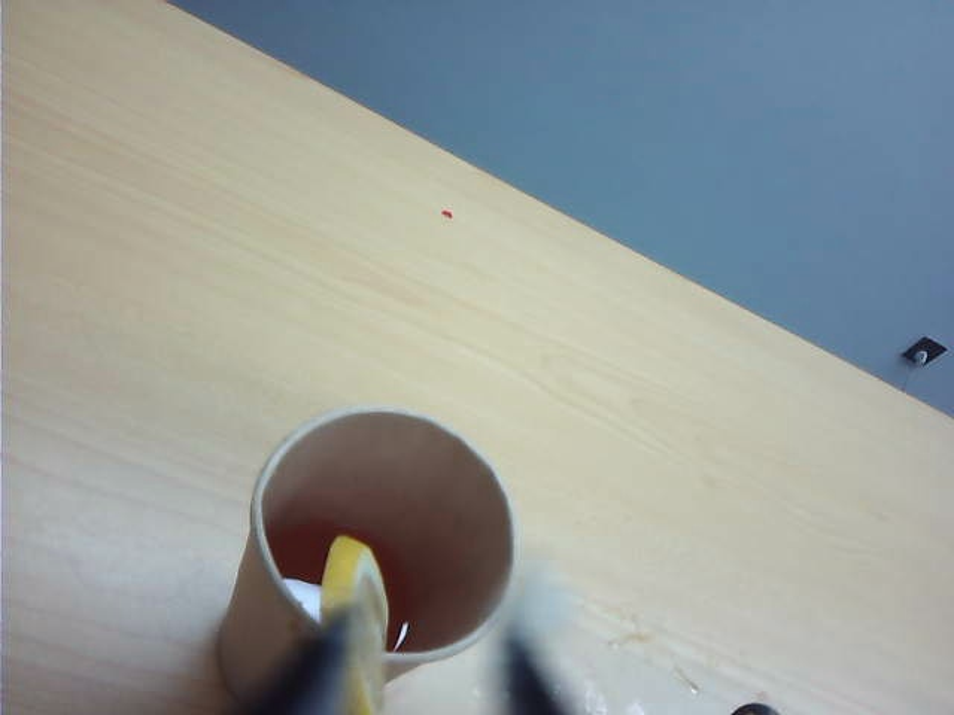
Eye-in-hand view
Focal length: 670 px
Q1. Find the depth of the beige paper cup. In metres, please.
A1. 0.219 meters

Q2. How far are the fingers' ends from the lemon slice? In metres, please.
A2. 0.052 meters

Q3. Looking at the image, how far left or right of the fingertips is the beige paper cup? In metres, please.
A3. Left: 0.026 meters

